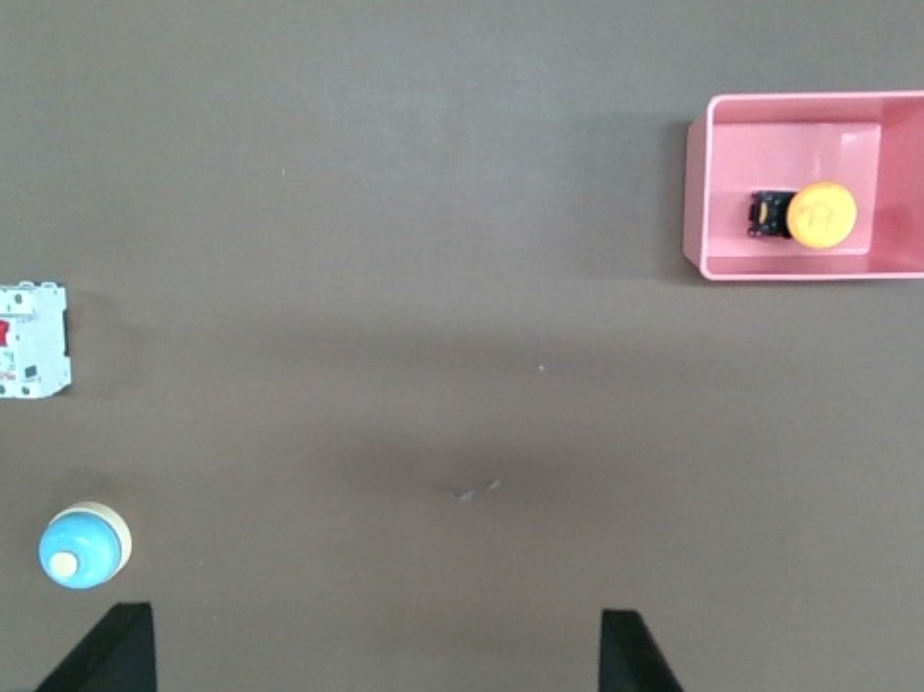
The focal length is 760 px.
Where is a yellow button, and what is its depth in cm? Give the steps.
Pixel: (819, 212)
Edges: (787, 215), (856, 215)
Span in pixels = 856 - 787 = 69 px
Physical span ≈ 3.9 cm
Distance from the camera = focal length · physical span / span in pixels = 760 · 3.9 / 69 = 43.0 cm
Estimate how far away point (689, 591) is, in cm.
57.3
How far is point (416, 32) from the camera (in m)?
0.511
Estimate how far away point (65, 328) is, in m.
0.561
